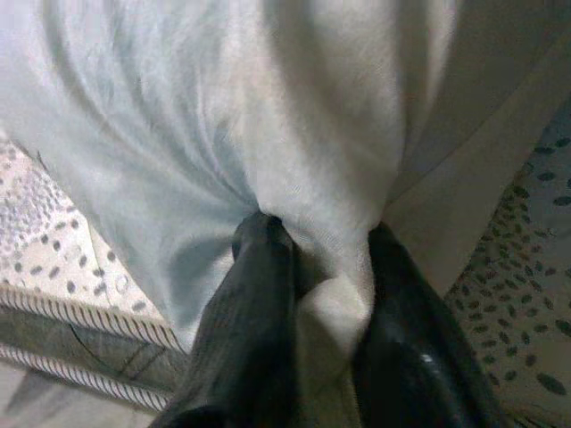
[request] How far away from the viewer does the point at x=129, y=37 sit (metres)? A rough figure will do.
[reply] That's 0.08 metres.
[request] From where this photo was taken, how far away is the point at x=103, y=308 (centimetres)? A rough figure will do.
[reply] Its depth is about 21 centimetres.
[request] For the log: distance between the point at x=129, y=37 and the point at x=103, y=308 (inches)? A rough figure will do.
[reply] That's roughly 7 inches.
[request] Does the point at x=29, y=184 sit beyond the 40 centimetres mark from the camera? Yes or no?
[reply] No.
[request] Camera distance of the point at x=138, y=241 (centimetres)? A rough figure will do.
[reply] The point at x=138, y=241 sits about 11 centimetres away.
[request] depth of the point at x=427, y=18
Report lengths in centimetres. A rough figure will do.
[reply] I'd say 7 centimetres.
